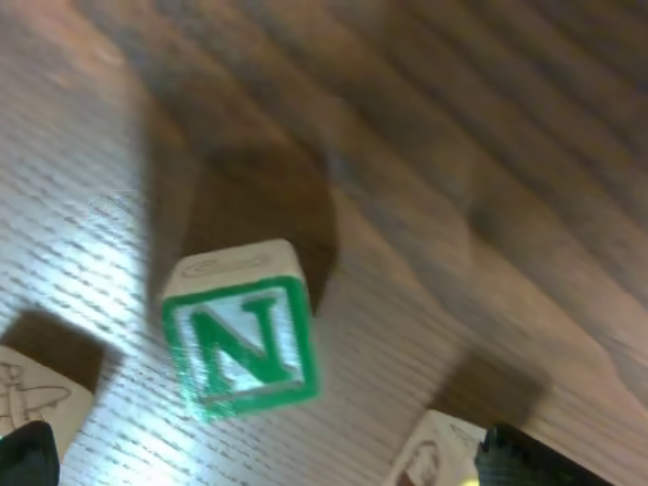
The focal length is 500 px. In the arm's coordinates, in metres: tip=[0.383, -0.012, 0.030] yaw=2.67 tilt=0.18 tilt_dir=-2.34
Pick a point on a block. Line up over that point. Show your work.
Block: at (234, 298)
Spot straight below the gripper: (256, 416)
Offset right in the picture ≈ -0.005 m
Offset up in the picture ≈ 0.027 m
Picture right, in the arm's axes = (cos(yaw), sin(yaw)) = (cos(2.67), sin(2.67)) = (-0.891, 0.454)
Picture up, in the arm's axes = (-sin(yaw), cos(yaw)) = (-0.454, -0.891)
Move = offset right × picture right + offset up × picture up = -0.005 × (-0.891, 0.454) + 0.027 × (-0.454, -0.891) = (-0.008, -0.026) m
Goal = tip + move = (0.383, -0.012) + (-0.008, -0.026) = (0.375, -0.038) m
Length of the move = √((-0.008)² + (-0.026)²) = 0.027 m
Lined up before moving (within 0.02 m)? 0.027 ≥ 0.02, so no
